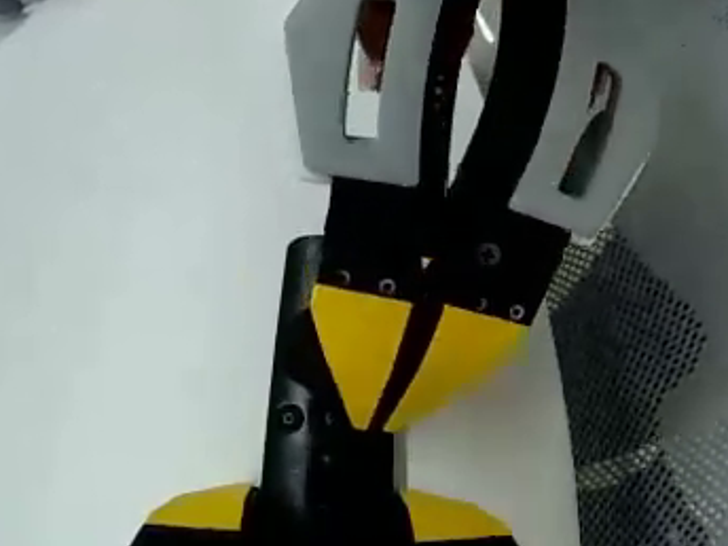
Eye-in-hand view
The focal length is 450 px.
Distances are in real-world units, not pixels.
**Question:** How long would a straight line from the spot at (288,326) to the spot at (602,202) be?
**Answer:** 3.8 inches

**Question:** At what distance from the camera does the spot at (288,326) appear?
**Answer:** 5.4 inches

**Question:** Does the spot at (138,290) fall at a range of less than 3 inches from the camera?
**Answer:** no

